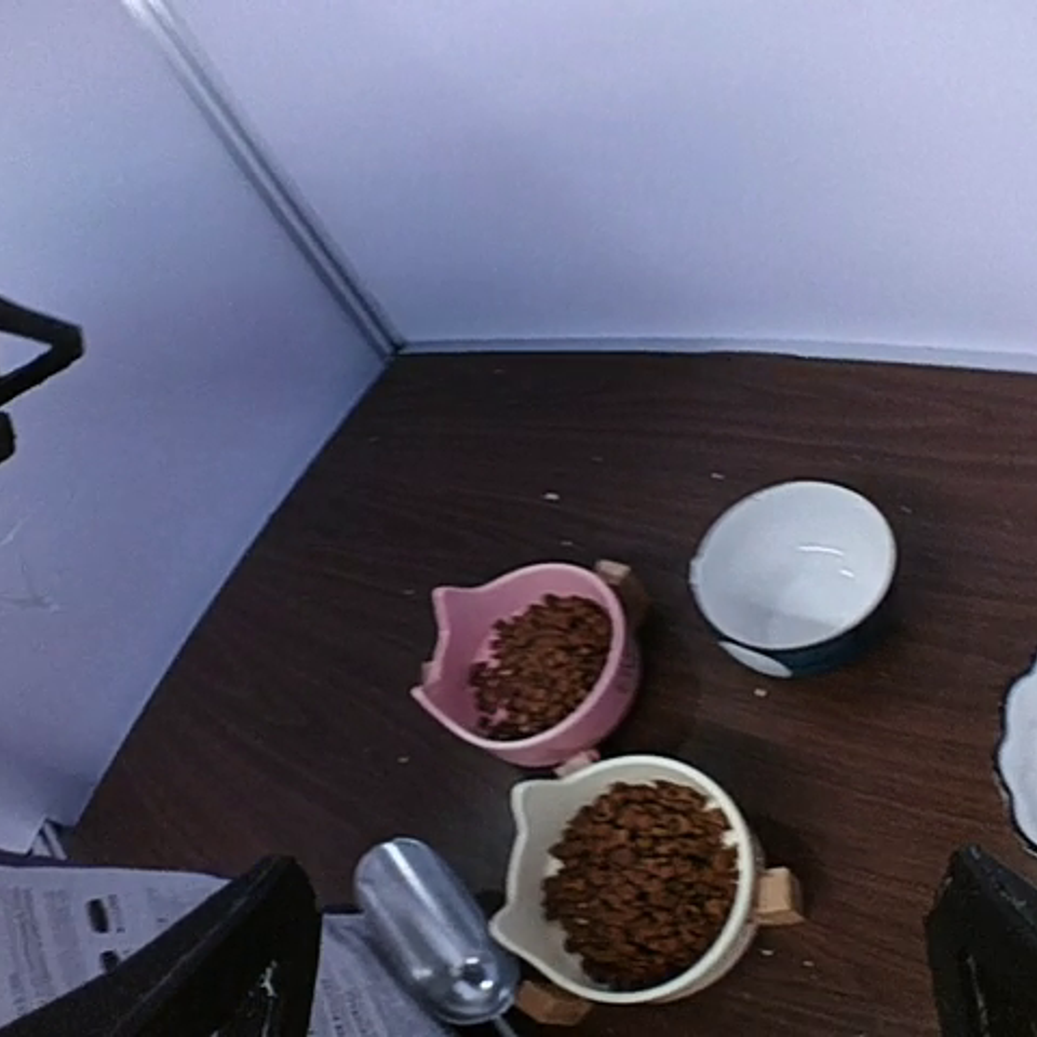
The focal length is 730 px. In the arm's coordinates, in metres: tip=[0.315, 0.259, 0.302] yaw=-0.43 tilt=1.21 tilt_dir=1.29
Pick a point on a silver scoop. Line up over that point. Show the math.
Silver scoop: pixel (435, 930)
Going straight down, the gripper lands at: (846, 1011)
Gap right in the image ≈ -0.213 m
Gap up in the image ≈ 0.057 m
Image right, in the arm's axes = (cos(yaw), sin(yaw)) = (cos(-0.43), sin(-0.43)) = (0.909, -0.417)
Image up, in the arm's axes = (-sin(yaw), cos(yaw)) = (0.417, 0.909)
Move = gap right · image right + gap up · image up = -0.213 · (0.909, -0.417) + 0.057 · (0.417, 0.909) = (-0.170, 0.141) m
Target = tip + move = (0.315, 0.259) + (-0.170, 0.141) = (0.145, 0.400) m
Distance to move = √((-0.170)² + 0.141²) = 0.221 m
Lined up already (within 0.02 m)? 0.221 ≥ 0.02, so no
